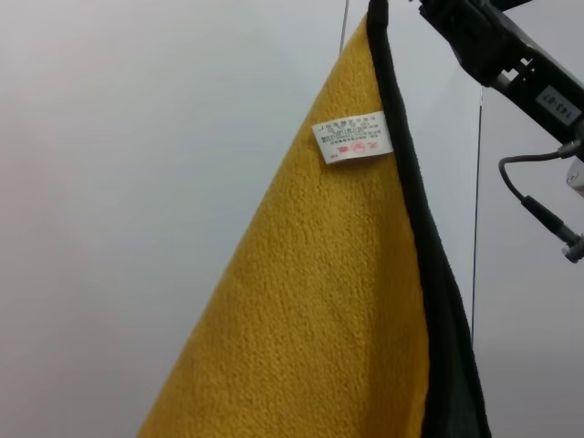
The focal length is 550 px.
| estimated depth of pixel 77,70 | 466 mm |
| farther from lens, pixel 140,167 or pixel 549,320 | pixel 549,320 |
| pixel 474,214 → pixel 549,320 length | 199 mm |
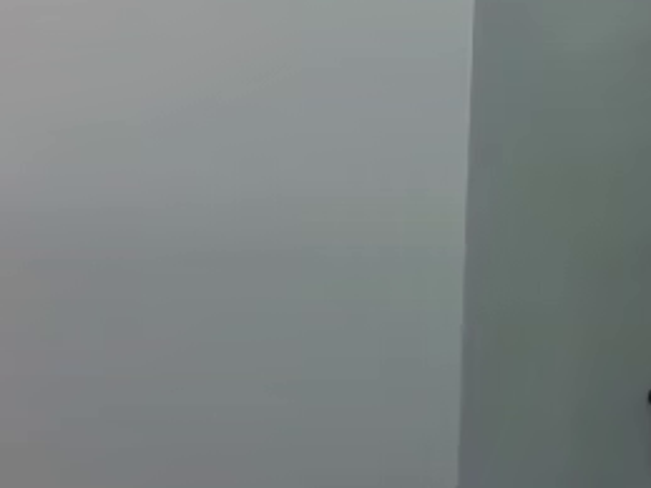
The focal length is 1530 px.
| estimated depth of pixel 157,33 | 832 mm |
| farther from lens, pixel 184,391 or pixel 579,277 | pixel 579,277 |
| pixel 388,459 → pixel 330,99 length | 200 mm |
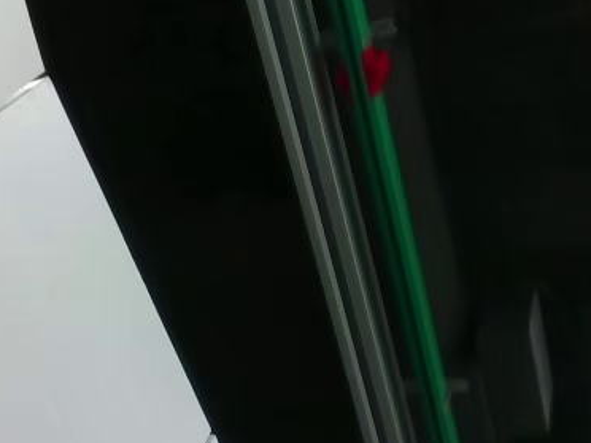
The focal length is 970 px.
| estimated depth of pixel 10,188 | 685 mm |
| farther from lens, pixel 488,307 or pixel 315,164 | pixel 488,307 |
| pixel 10,188 → pixel 488,307 length | 1632 mm |
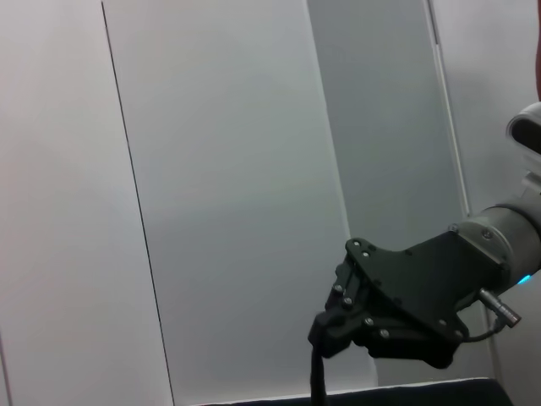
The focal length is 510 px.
| estimated depth of pixel 422,210 | 1308 mm |
| farther from lens, pixel 395,214 or pixel 236,260 | pixel 395,214 |
| pixel 395,214 → pixel 422,210 length | 67 mm |
